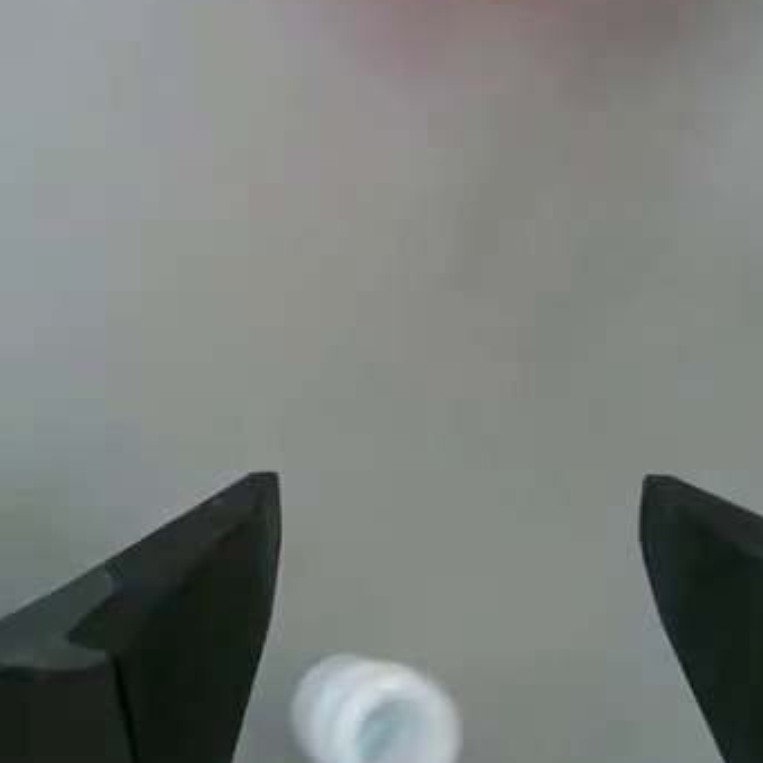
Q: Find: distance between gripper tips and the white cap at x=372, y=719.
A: 133 millimeters.
